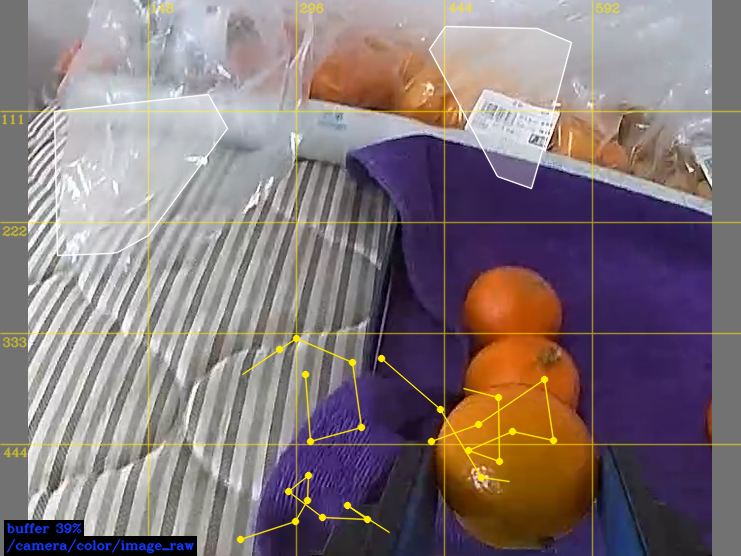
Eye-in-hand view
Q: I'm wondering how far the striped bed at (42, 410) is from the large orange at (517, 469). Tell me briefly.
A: Somewhere around 18.3cm.
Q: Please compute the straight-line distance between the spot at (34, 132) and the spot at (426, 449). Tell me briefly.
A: About 34.7cm, straight-line.
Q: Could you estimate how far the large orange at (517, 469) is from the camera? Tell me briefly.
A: About 10.2cm from the camera.
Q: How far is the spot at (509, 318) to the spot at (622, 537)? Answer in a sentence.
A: The distance is about 14.7cm.
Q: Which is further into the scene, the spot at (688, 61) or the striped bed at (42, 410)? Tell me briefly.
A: The spot at (688, 61), I'd say.
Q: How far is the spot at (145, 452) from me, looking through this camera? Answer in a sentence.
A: The spot at (145, 452) sits about 19.7cm away.
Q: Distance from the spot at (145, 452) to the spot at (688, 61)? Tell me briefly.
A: Around 43.8cm.
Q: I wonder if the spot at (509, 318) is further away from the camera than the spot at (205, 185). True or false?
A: False
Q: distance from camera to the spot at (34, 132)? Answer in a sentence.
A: It's roughly 33.6cm from the lens.
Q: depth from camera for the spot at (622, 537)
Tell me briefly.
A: About 8.7cm from the camera.
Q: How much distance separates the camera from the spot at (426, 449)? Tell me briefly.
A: Approximately 11.3cm.
